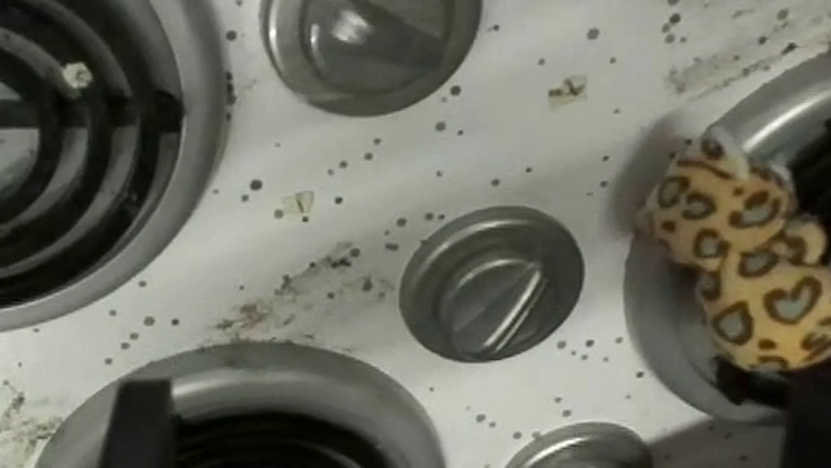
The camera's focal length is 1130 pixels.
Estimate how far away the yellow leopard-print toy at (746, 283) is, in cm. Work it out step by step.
Actual span ≈ 3.6 cm
Endpoints: (706, 325), (811, 217)
Span in the image = √((811 - 706)² + (325 - 217)²) = 151 px
Depth = focal length × actual span / span in the image = 1130 × 3.6 / 151 = 26.9 cm
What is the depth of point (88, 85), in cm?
26.3
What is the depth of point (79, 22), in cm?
25.8
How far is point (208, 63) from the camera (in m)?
0.269
